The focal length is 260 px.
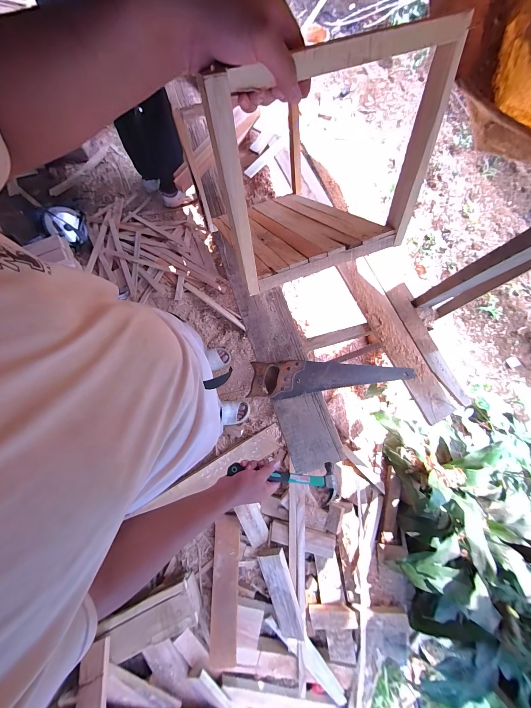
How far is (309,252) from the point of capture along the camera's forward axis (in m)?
0.513

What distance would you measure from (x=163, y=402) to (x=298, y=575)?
132.0 cm

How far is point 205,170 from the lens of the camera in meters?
0.910

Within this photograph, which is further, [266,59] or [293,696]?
[293,696]

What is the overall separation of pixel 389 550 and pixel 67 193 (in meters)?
2.563

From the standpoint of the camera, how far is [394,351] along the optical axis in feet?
2.701

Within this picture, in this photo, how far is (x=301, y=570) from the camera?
1.189 meters

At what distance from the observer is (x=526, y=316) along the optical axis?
1932mm

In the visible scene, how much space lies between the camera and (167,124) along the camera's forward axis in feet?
4.491

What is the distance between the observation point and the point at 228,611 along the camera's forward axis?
116.3 centimetres

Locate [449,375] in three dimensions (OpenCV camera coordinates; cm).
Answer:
(56.5, 6.7, 79.9)

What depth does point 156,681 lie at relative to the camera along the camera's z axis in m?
1.100

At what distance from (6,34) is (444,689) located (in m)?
1.853

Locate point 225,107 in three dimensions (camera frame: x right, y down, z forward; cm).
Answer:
(-4.3, -26.2, 27.7)

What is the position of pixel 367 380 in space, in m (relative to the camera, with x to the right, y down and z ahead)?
(0.310, 0.080, 0.794)

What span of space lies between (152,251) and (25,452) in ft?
5.265

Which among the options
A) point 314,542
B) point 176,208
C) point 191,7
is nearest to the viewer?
point 191,7

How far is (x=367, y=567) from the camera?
3.683 feet

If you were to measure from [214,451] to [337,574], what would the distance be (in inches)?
30.76

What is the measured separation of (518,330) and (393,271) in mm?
1007

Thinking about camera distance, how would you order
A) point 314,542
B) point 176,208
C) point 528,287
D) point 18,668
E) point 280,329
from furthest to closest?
point 528,287, point 176,208, point 314,542, point 280,329, point 18,668

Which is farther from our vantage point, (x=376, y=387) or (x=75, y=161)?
(x=75, y=161)
